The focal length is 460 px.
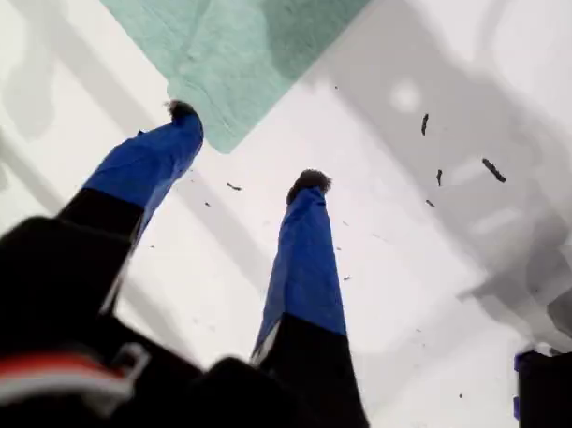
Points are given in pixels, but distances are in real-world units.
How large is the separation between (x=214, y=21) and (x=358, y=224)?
0.470 feet

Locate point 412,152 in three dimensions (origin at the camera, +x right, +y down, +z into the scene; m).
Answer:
(0.067, -0.032, 0.243)

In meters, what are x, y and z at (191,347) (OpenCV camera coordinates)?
(-0.089, 0.125, 0.431)

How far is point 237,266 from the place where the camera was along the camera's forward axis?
0.350m

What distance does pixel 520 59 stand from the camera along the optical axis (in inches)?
7.80

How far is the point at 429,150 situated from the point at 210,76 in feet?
0.441

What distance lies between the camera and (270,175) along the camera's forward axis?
0.962 ft

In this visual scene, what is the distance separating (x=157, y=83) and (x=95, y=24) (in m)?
0.052

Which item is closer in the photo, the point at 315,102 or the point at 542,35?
the point at 542,35

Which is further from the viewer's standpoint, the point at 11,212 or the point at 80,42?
the point at 11,212

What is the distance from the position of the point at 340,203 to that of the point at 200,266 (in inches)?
5.67

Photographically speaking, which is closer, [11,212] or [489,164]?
[489,164]

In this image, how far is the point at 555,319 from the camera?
25.6cm

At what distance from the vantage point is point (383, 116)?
0.787 feet

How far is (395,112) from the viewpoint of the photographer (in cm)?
23.6

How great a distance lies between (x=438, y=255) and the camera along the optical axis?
10.57 inches

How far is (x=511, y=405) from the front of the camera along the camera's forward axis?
0.988ft

